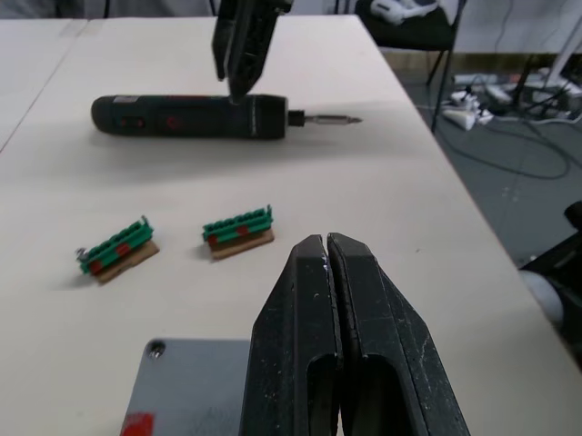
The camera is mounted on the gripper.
From the camera's point of view, which is nearer: the spot at pixel (23, 121) or the spot at pixel (349, 285)?

The spot at pixel (349, 285) is in front.

From the camera's point of view, which is nearer: the spot at pixel (71, 43) or the spot at pixel (283, 236)?

The spot at pixel (283, 236) is in front.

From the camera's point of view, which is nearer: the spot at pixel (365, 312) or the spot at pixel (174, 236)?

The spot at pixel (365, 312) is in front.

Straight-line distance, the spot at pixel (365, 312) to the spot at pixel (71, 43)? Answer in m. Roughly is fine.

I'd say 0.56 metres.

Compute the depth of the spot at pixel (3, 331) in camera coordinates. Answer in m. Roughly is fine.

It's about 0.19 metres away.

